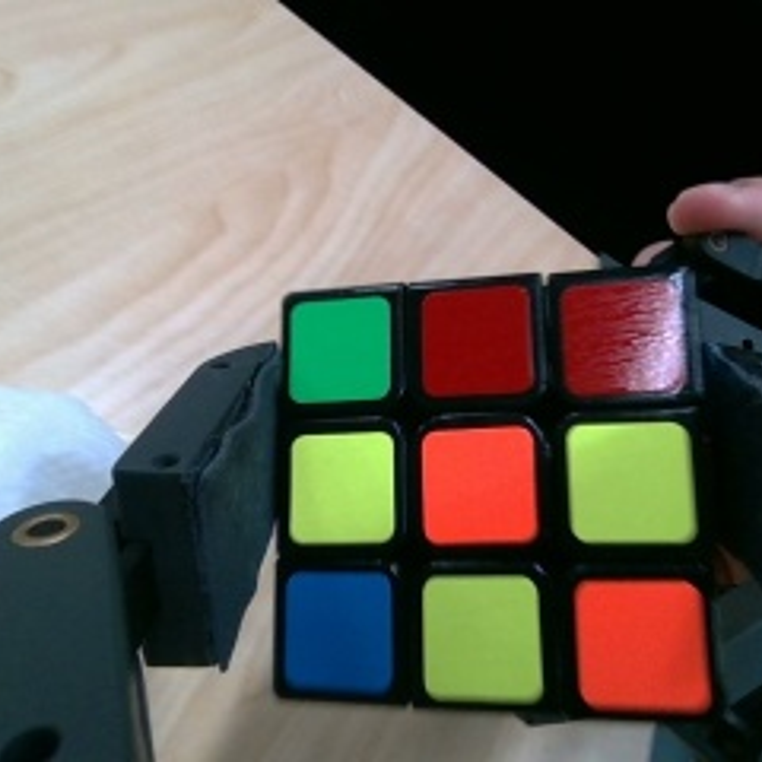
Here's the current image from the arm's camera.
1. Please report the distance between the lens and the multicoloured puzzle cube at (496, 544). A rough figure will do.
It's 9 cm away.
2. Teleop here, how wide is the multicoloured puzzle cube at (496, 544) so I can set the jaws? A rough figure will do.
Somewhere near 5 cm.
